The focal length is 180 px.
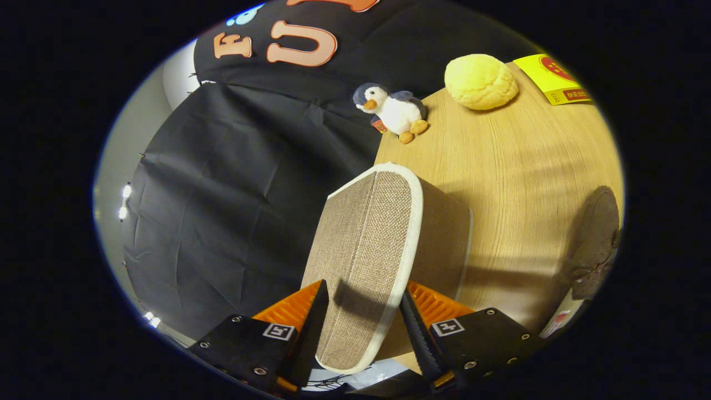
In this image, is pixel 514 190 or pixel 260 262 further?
pixel 260 262

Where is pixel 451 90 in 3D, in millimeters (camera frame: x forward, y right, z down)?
(254, 178, -266)

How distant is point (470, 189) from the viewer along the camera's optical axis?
10.67 inches

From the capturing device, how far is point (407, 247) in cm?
12.2

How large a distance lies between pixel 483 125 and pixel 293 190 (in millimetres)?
793

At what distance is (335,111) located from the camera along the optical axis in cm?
81.8

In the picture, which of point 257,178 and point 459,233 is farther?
point 257,178

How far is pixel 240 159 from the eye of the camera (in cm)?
72.0

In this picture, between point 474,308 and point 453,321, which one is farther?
point 474,308

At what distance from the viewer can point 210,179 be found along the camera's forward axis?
0.648 metres

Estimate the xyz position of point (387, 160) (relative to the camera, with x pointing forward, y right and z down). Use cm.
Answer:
(57.5, 8.5, -17.6)

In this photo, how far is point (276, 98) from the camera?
725 mm

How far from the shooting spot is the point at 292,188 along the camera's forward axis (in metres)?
0.813

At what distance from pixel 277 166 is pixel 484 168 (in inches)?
32.58

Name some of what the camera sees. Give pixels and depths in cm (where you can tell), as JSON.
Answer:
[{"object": "bun", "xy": [481, 80]}, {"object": "penguin toy", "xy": [391, 111], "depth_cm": 42.6}, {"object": "storage box", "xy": [366, 250]}]

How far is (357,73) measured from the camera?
556 millimetres

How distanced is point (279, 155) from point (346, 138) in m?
0.362

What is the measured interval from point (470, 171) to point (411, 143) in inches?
9.58
